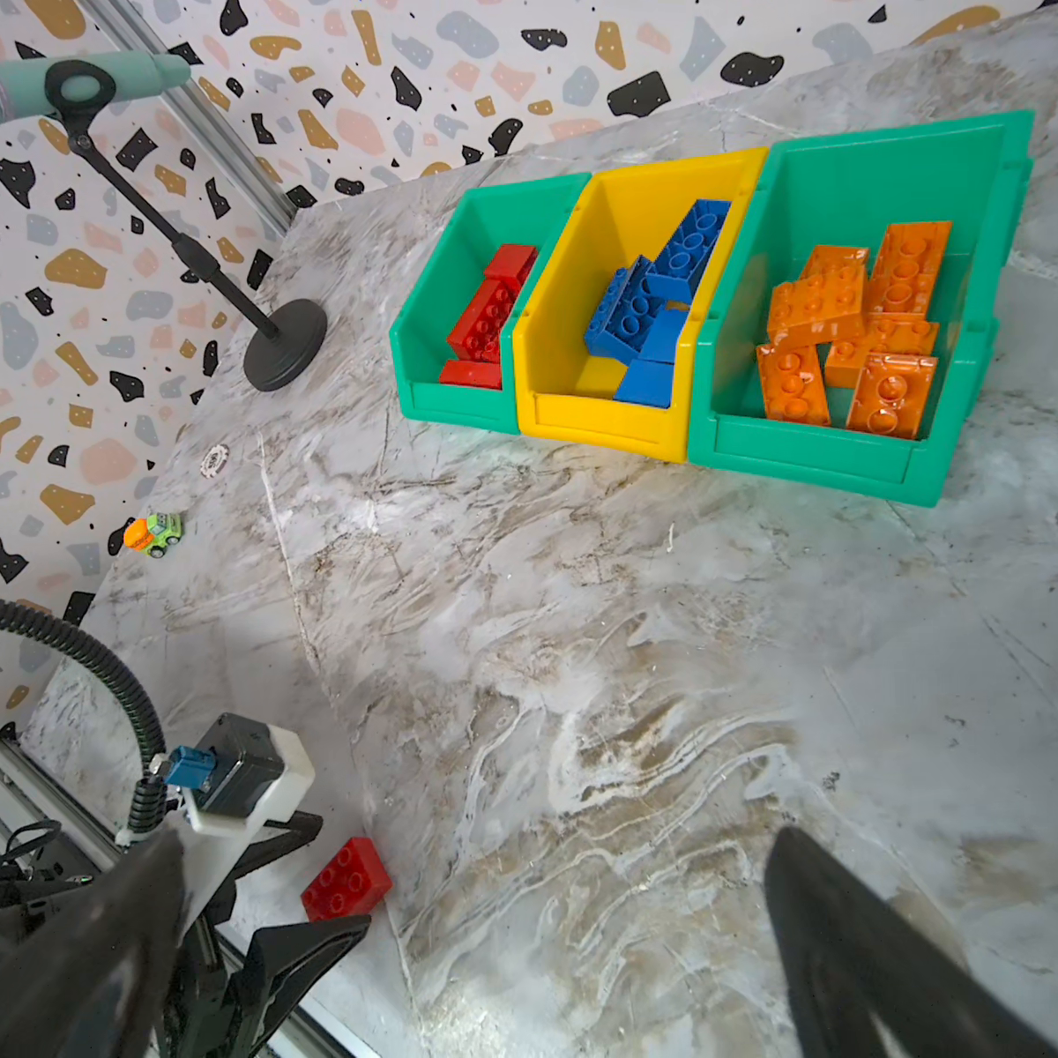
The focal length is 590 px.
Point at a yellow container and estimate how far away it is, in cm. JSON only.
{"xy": [632, 207], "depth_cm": 42.7}
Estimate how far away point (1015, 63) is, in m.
0.39
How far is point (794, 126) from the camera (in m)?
0.46
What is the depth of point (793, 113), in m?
0.47
